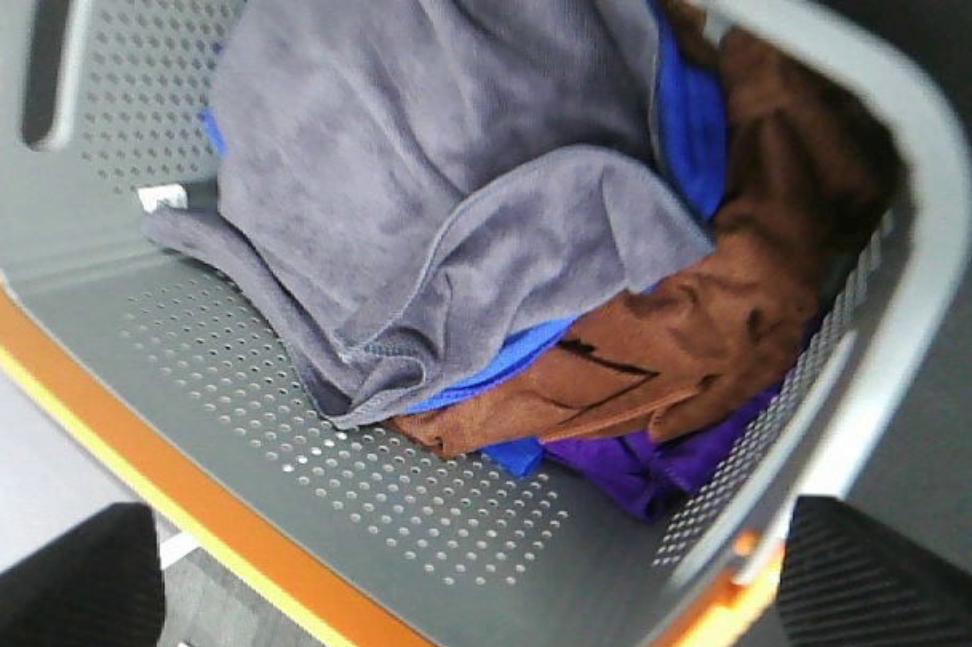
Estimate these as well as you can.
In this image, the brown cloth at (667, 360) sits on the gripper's right.
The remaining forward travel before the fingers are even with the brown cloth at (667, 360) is 21.2 centimetres.
